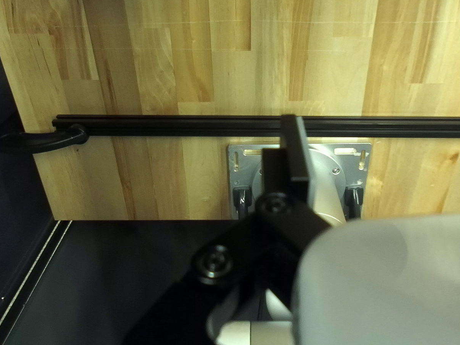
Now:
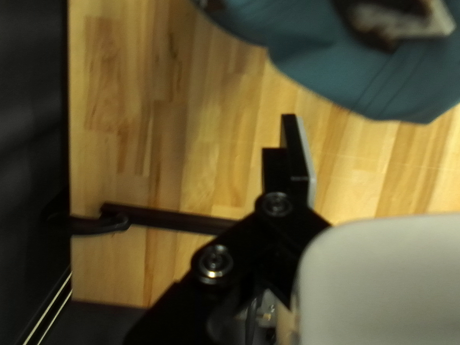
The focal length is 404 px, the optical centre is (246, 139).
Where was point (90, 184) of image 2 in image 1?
[35, 97]
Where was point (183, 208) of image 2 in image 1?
[145, 110]
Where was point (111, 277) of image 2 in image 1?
[89, 195]
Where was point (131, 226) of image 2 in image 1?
[91, 137]
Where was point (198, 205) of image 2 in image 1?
[161, 105]
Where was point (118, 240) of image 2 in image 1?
[84, 154]
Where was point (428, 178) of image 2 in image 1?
[424, 36]
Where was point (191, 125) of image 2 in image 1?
[131, 8]
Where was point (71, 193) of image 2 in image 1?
[19, 109]
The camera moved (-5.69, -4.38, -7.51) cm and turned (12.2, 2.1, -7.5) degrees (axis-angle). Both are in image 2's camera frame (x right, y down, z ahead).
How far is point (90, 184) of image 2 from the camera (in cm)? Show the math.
Same point in image 1: (35, 97)
Lens distortion: small
With the camera's turn undone = (35, 97) rotated by (-12.2, -2.1, 7.5) degrees = (19, 155)
Disparity in x = 19 − 90 = -71 px
Pixels from centre = 19 − 246 = -227 px
Depth = (focal length × move right − pixels from centre × move ahead) ÷ disparity = (404 × (-5.69) − (-227) × (-7.51)) ÷ (-71) = (-2298.76 − 1704.77) ÷ (-71) = -4003.53 ÷ (-71) = 56.4 cm
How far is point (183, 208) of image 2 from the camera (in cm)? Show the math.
Same point in image 1: (145, 110)
Lens distortion: small
With the camera's turn undone = (145, 110) rotated by (-12.2, -2.1, 7.5) degrees = (128, 182)
Disparity in x = 128 − 183 = -55 px
Pixels from centre = 128 − 246 = -118 px
Depth = (focal length × move right − pixels from centre × move ahead) ÷ disparity = (404 × (-5.69) − (-118) × (-7.51)) ÷ (-55) = (-2298.76 − 886.18) ÷ (-55) = -3184.94 ÷ (-55) = 57.9 cm
